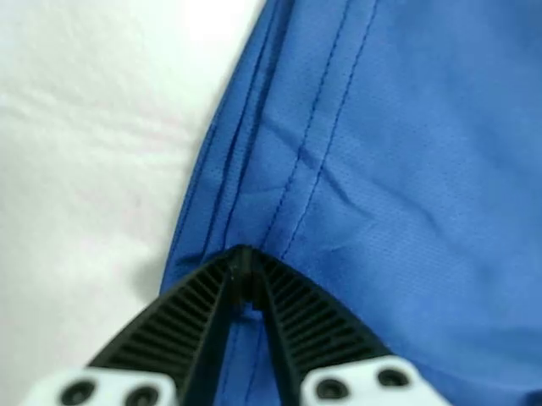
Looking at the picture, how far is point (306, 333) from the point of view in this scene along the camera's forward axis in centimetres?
8.7

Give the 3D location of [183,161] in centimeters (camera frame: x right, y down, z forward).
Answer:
(-2.5, -1.3, 11.2)

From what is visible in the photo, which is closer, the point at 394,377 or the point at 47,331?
the point at 394,377

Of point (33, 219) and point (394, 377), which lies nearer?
point (394, 377)

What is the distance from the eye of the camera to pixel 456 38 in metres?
0.10

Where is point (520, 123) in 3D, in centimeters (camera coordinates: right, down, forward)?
(7.2, -2.4, 11.1)

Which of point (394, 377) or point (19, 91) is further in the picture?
point (19, 91)

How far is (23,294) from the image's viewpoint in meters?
0.12

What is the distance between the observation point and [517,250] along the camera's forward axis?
0.403ft

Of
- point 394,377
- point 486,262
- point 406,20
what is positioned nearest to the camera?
point 394,377

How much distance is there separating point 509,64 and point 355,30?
0.04 meters

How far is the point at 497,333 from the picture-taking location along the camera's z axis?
5.19 inches

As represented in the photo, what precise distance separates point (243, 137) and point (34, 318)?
91mm

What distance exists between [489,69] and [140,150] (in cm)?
10.1

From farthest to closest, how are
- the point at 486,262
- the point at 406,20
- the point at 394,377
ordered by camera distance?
the point at 486,262, the point at 406,20, the point at 394,377

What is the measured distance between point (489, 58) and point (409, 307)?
7.9 cm

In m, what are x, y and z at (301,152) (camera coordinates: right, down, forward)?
(0.009, -0.015, 0.109)

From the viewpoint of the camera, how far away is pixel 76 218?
11.6cm

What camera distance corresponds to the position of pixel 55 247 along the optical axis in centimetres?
11.8

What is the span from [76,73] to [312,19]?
0.215 ft

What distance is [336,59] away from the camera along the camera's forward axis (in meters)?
0.10

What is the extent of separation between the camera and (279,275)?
11.0 centimetres

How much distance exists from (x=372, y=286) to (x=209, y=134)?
0.231 feet
